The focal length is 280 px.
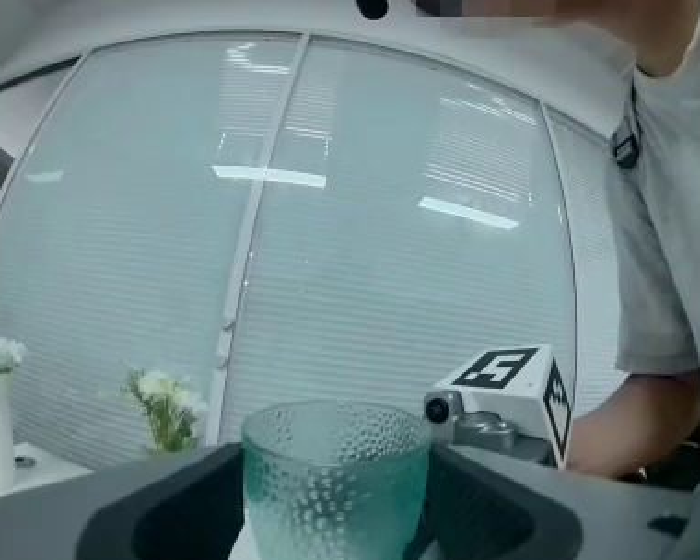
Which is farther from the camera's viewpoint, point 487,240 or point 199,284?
point 487,240

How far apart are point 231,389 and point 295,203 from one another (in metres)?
0.52

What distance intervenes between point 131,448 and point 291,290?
612 mm

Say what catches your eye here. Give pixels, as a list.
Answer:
- cup (334, 516)

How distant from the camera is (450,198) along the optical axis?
0.85 metres

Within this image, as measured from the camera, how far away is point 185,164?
75.3 centimetres

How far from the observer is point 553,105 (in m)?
1.10

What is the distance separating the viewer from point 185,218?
0.71 meters

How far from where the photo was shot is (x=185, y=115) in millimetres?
801

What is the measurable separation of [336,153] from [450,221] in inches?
15.80

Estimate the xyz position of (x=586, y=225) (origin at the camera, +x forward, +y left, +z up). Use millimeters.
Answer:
(936, -942, 244)

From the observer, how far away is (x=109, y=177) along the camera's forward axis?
2.335 feet

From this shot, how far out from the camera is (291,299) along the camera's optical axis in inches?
27.34

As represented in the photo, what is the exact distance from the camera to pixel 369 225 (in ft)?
2.56

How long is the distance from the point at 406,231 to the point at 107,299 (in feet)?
2.84

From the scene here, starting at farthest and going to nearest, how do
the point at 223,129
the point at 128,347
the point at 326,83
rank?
the point at 326,83, the point at 223,129, the point at 128,347

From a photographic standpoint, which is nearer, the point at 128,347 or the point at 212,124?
the point at 128,347

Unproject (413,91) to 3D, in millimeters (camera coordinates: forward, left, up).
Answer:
(960, -240, 716)
